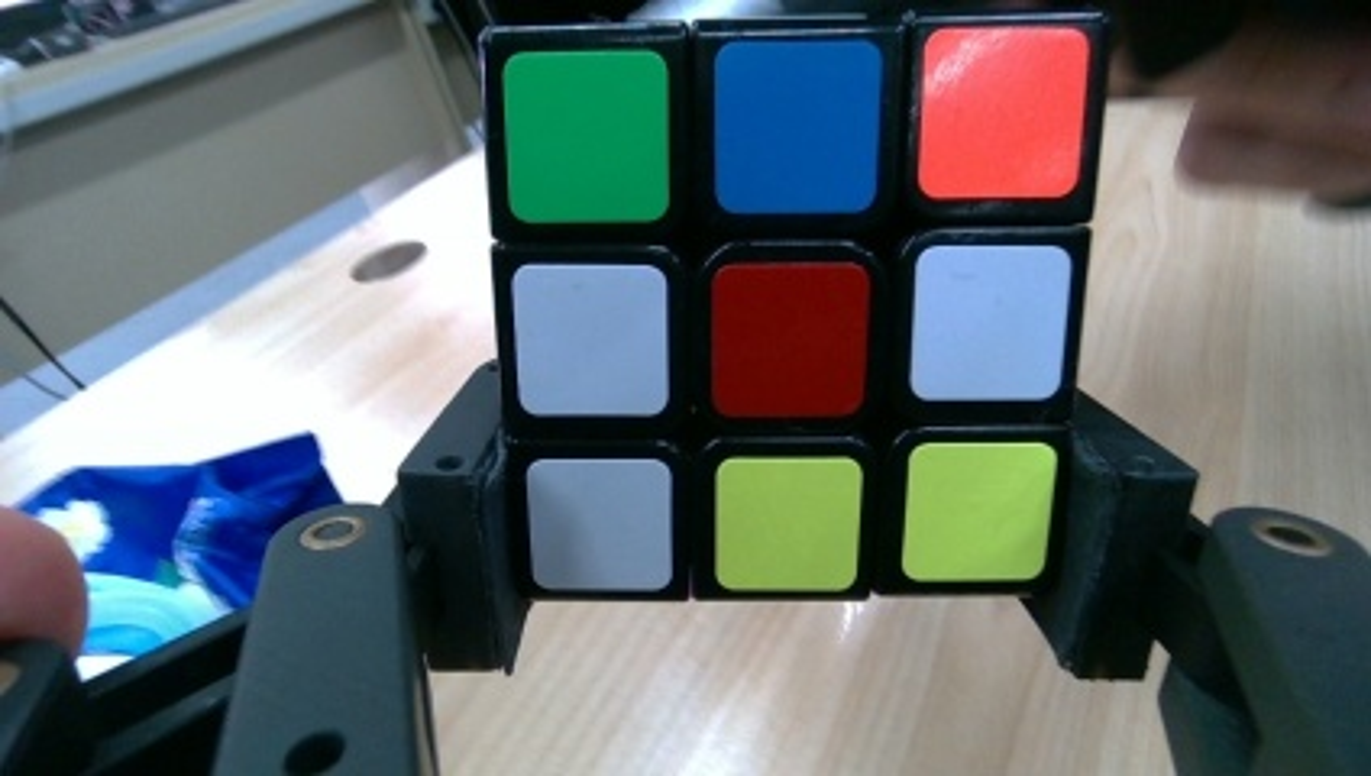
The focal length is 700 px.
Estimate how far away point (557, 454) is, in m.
0.08
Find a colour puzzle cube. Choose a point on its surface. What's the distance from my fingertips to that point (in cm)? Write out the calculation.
Where the fingertips would meet: at (744, 434), depth ≈ 11.4 cm
Colour puzzle cube: at (793, 189), depth ≈ 7.2 cm
Forward = object depth − fingertip depth = 7.2 − 11.4 = -4.2 cm
Right of the fingertips ≈ 0.2 cm
Down from the fingertips ≈ -2.8 cm
Straight-line distance = √(forward² + right² + down²) = √((-4.2)² + 0.2² + (-2.8)²) = 5.1 cm
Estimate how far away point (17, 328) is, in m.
1.16
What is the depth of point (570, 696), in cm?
18.8
